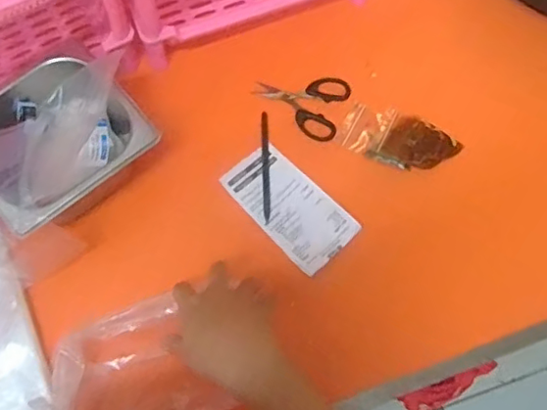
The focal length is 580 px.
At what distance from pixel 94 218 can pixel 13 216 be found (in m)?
0.12

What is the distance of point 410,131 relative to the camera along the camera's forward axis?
72.2cm

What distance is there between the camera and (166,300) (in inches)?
22.70

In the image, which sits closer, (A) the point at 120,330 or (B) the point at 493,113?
(A) the point at 120,330

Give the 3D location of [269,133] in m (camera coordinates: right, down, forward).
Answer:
(-0.006, -0.088, 0.717)

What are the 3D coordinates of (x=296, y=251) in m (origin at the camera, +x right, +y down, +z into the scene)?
(0.025, 0.052, 0.650)

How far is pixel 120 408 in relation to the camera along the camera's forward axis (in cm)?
55.2

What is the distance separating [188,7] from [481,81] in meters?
0.40

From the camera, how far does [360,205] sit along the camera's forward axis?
693 mm

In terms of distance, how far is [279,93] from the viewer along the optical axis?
0.74m

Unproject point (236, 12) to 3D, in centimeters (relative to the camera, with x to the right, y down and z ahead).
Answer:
(-4.9, -25.4, 76.6)

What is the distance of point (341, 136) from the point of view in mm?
718

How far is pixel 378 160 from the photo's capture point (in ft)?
2.31

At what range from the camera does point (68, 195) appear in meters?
0.56

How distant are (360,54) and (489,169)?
22.9 cm

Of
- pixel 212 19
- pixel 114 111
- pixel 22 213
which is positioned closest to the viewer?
pixel 22 213

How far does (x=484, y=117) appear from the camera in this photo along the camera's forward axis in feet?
2.53

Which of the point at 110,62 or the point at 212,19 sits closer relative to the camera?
the point at 110,62

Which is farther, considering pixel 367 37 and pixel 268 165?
pixel 367 37

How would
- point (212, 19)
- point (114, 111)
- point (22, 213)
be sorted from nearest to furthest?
point (22, 213), point (114, 111), point (212, 19)

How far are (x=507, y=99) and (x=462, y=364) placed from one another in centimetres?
35.6

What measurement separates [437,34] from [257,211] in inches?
14.67

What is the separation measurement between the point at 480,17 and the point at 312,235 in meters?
0.41
